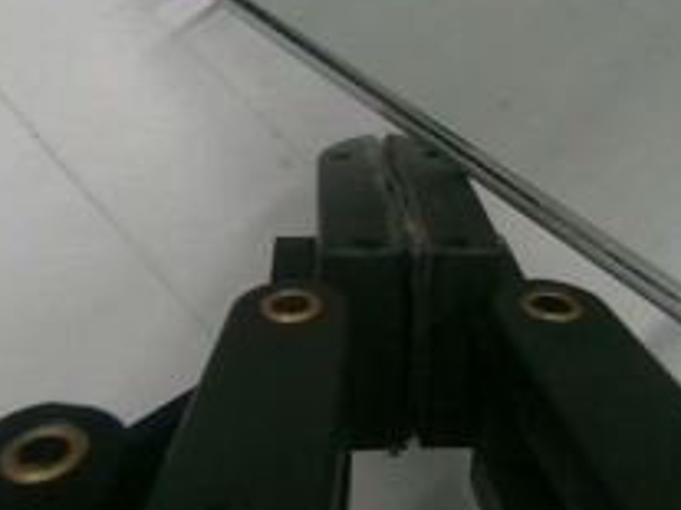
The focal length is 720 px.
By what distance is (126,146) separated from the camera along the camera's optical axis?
12.2cm

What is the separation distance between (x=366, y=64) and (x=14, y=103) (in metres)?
0.063

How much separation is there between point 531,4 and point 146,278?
0.083 metres

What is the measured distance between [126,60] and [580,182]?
0.082m

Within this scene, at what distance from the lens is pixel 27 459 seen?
0.061 metres

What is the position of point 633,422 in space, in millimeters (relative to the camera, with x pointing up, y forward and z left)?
(-14, 61, -25)

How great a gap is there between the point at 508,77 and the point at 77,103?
75 millimetres

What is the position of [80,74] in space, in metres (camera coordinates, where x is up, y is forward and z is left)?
(0.033, 0.128, 0.047)

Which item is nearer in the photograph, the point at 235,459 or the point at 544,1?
the point at 235,459

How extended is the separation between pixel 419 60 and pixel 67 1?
2.68 inches

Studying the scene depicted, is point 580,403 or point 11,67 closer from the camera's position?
point 580,403

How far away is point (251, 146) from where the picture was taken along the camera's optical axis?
12.0 cm

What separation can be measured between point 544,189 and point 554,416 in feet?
0.186

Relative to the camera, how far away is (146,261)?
4.45 inches

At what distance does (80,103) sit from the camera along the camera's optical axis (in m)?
0.126

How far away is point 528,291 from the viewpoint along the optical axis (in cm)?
8.3

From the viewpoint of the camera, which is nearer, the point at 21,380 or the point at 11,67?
the point at 21,380

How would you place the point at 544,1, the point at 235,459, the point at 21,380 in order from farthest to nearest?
the point at 544,1 > the point at 21,380 > the point at 235,459

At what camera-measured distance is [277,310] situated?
0.080 meters

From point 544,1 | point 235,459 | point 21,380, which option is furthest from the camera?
point 544,1

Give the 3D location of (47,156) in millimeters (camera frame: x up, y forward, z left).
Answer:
(17, 122, 50)

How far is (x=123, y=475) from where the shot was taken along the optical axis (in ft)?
0.203

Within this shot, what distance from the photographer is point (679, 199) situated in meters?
0.111
